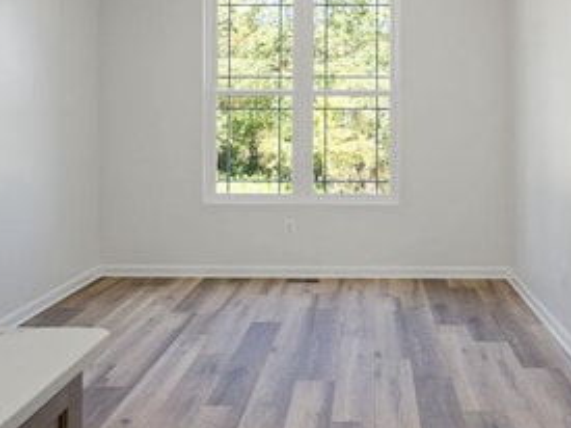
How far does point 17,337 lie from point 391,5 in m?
4.68

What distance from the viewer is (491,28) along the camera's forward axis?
209 inches

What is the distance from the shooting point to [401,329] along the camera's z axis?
4.30 metres

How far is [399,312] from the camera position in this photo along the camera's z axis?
4654 millimetres

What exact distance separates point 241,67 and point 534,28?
2378mm

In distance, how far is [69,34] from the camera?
17.0ft

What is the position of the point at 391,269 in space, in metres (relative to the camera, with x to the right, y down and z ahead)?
(0.85, 0.43, 5.66)

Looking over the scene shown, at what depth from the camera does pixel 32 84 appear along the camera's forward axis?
4667 millimetres

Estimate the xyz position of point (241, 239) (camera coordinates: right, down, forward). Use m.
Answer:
(-0.33, 0.19, 5.78)

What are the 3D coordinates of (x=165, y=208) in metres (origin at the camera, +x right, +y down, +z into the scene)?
(-0.93, -0.06, 5.80)

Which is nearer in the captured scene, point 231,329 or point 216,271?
point 231,329

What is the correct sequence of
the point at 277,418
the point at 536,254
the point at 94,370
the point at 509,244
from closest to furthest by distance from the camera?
the point at 277,418 → the point at 94,370 → the point at 536,254 → the point at 509,244

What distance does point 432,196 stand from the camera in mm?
5544

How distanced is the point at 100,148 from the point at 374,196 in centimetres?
220

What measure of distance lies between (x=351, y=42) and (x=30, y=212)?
267cm

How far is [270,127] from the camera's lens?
5768 mm

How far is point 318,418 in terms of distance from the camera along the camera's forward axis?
311cm

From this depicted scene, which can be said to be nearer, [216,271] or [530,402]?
[530,402]

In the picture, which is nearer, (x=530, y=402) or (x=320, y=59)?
(x=530, y=402)

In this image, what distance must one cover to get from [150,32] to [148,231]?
5.17 feet

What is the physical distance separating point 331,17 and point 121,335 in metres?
2.88

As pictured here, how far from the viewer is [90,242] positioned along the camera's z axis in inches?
225

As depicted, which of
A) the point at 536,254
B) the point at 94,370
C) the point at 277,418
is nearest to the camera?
the point at 277,418
